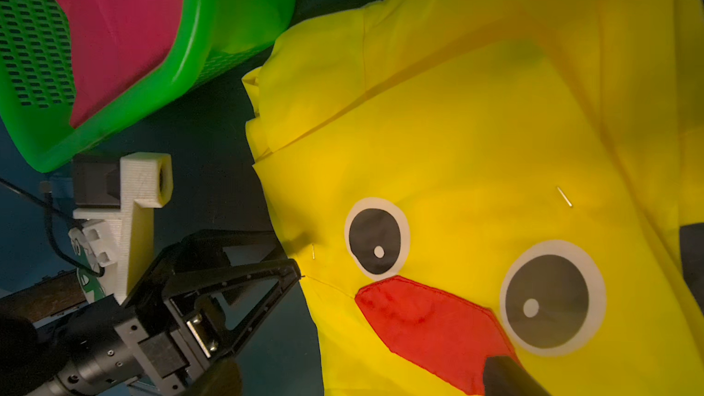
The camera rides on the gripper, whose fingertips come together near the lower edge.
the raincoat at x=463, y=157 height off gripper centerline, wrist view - 0.04 m up
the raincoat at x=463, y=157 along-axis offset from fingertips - 0.10 m
